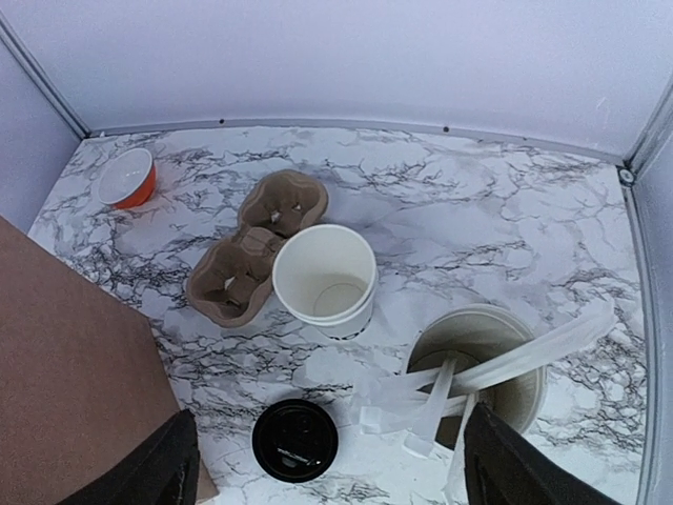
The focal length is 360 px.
please estimate depth for point (198, 379)
(Unit: centimetres)
=> 40 centimeters
Could you estimate how far point (307, 205) is from the camera? (Unit: centimetres)
=> 47 centimeters
Which is the far one, point (187, 113) or point (476, 309)?
=> point (187, 113)
How much distance lies between point (182, 364) and point (476, 309), point to point? (Unit: centimetres)
=> 35 centimeters
camera to point (182, 364) distance pls
(Unit: centimetres)
=> 42 centimeters
Give the depth of point (93, 455) relative to the camera. (Unit: centimetres)
=> 20 centimeters
How far back from the lens is point (435, 117)? (Unit: centimetres)
=> 54 centimeters
